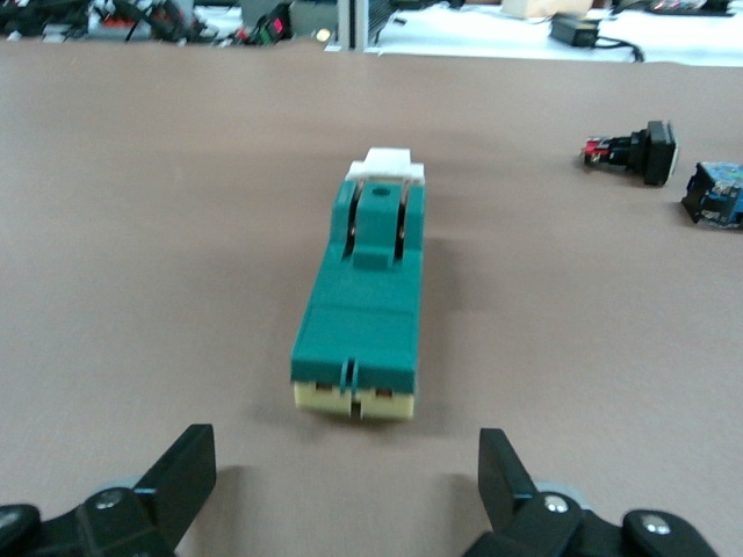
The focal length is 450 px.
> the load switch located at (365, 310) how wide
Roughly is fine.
4 cm
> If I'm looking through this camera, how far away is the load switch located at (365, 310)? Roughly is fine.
17 cm
